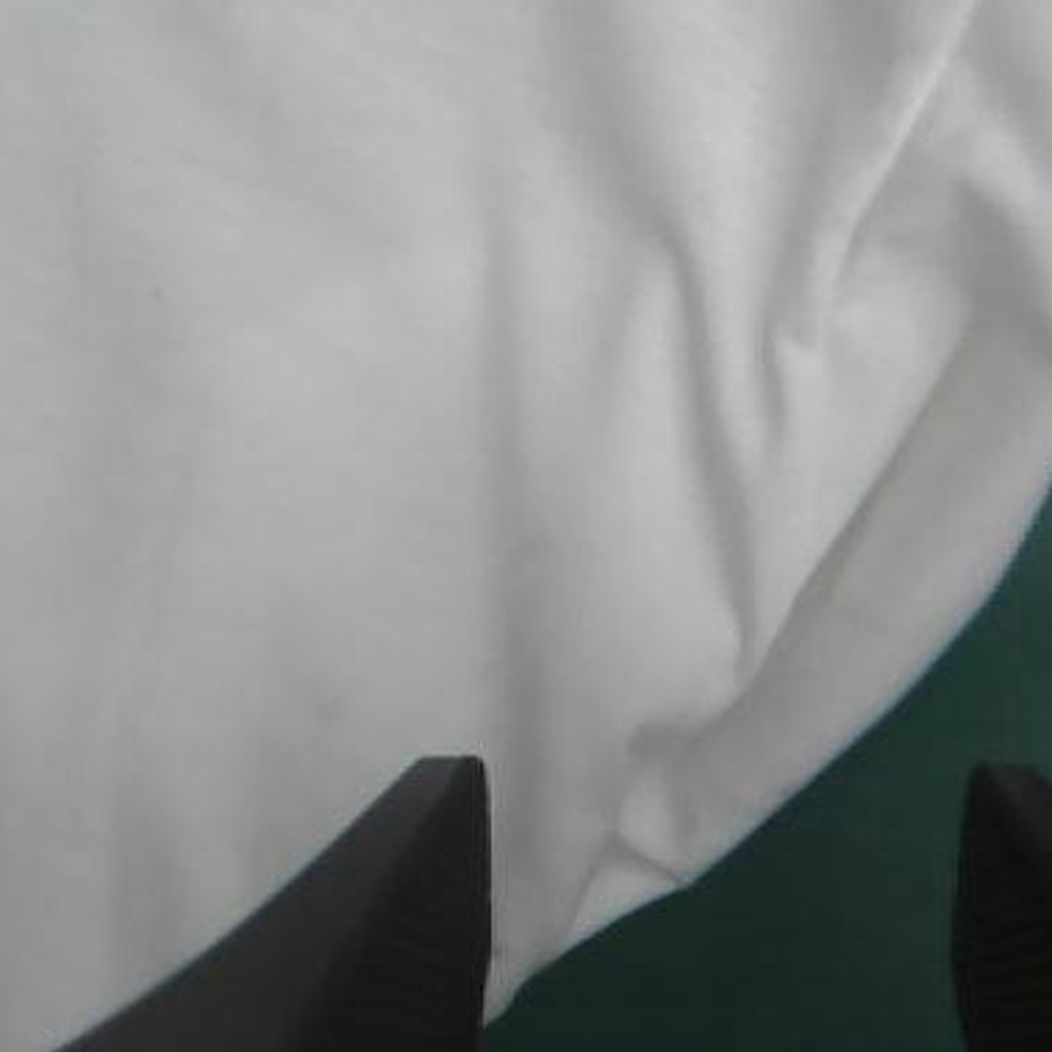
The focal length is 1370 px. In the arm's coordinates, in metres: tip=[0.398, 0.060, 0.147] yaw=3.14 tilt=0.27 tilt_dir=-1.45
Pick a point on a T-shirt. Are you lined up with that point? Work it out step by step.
T-shirt: pixel (523, 334)
Going straight down, the gripper lands at: (731, 691)
Gap right in the image ≈ -0.029 m
Gap up in the image ≈ 0.047 m
Image right, in the arm's axes = (cos(yaw), sin(yaw)) = (cos(3.14), sin(3.14)) = (-1.000, 0.002)
Image up, in the arm's axes = (-sin(yaw), cos(yaw)) = (-0.002, -1.000)
Move = gap right × image right + gap up × image up = -0.029 × (-1.000, 0.002) + 0.047 × (-0.002, -1.000) = (0.029, -0.047) m
Target = tip + move = (0.398, 0.060) + (0.029, -0.047) = (0.427, 0.013) m
Length of the move = √(0.029² + (-0.047)²) = 0.055 m
Lined up (within 0.02 m)? 0.055 ≥ 0.02, so no
